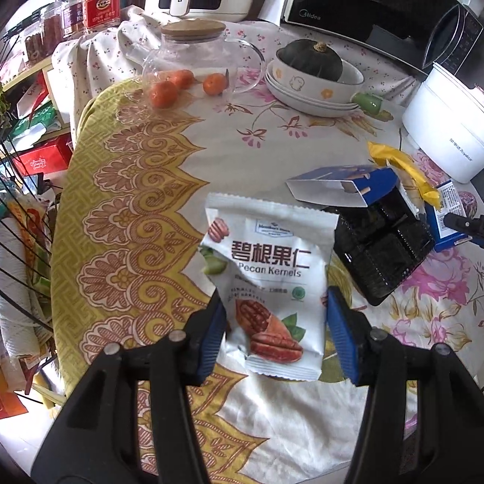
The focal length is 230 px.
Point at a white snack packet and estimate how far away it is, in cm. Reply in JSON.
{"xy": [267, 252], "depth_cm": 11.4}
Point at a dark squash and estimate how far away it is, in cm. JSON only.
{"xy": [312, 57], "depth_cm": 25.0}
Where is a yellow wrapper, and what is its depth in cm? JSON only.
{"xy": [382, 153], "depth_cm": 23.2}
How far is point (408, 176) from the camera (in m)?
0.204
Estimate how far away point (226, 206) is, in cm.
11.9
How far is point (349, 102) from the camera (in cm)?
29.7
